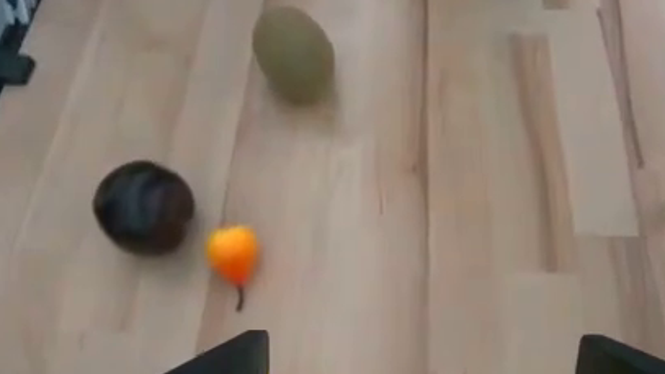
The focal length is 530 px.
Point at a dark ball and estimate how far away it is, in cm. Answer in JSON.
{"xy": [142, 198], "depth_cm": 30.9}
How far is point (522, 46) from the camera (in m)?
0.409
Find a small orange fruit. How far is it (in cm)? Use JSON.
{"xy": [232, 247], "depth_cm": 31.4}
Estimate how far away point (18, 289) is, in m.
0.339
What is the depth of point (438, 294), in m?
0.325
